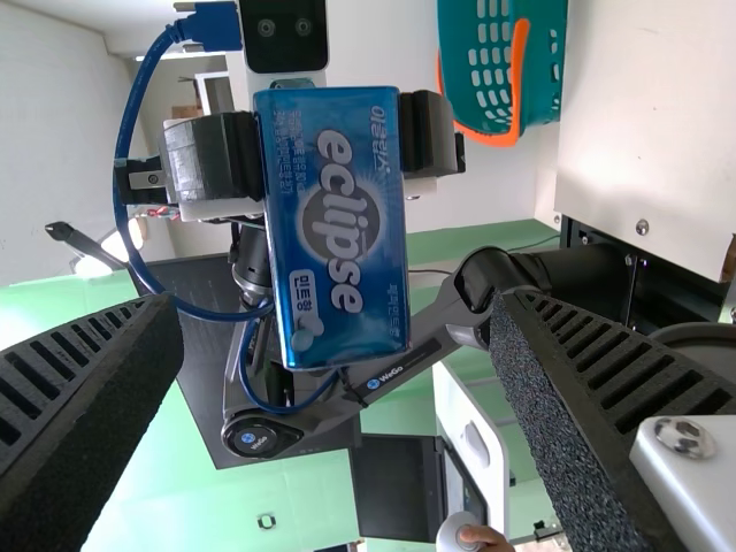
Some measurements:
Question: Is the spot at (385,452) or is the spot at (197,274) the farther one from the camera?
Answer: The spot at (385,452)

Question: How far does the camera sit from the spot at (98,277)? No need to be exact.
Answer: 53 inches

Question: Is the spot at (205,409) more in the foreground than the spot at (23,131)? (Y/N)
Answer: Y

